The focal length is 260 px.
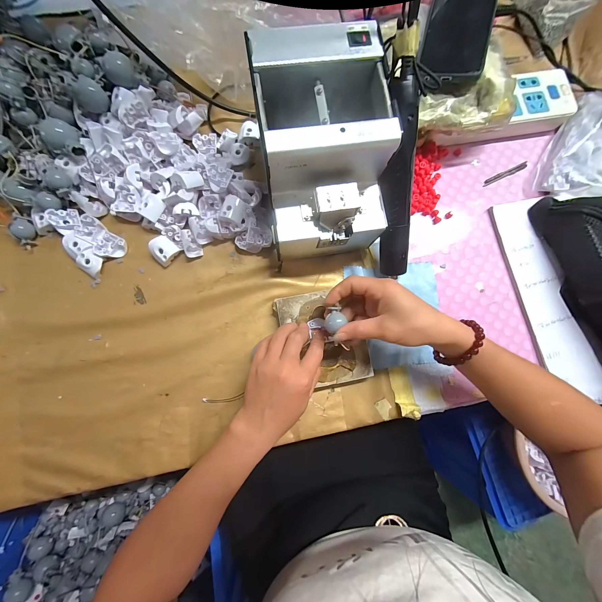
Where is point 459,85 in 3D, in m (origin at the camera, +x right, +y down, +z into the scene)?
(0.209, -0.283, 0.343)

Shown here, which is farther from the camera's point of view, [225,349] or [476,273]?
[476,273]

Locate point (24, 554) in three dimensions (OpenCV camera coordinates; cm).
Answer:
(-53.3, 48.9, 50.4)

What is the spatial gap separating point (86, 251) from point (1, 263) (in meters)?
0.119

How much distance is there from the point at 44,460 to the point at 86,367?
11.9 centimetres

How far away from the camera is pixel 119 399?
329 millimetres

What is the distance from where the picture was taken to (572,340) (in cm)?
36.5

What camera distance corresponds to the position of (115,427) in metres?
0.324

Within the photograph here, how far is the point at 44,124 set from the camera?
32.5 centimetres

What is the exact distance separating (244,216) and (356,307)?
0.606ft

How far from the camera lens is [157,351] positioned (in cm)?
33.6

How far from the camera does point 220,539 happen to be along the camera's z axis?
44.8cm

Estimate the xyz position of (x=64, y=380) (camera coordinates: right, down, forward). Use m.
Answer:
(-0.297, 0.100, 0.328)

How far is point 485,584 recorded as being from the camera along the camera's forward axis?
0.185 m

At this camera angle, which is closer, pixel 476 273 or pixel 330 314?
pixel 330 314

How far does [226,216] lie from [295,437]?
11.53 inches

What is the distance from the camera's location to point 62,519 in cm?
54.8

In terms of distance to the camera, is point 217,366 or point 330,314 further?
point 217,366

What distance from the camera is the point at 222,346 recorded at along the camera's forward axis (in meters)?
0.339

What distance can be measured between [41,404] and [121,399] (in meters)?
0.096
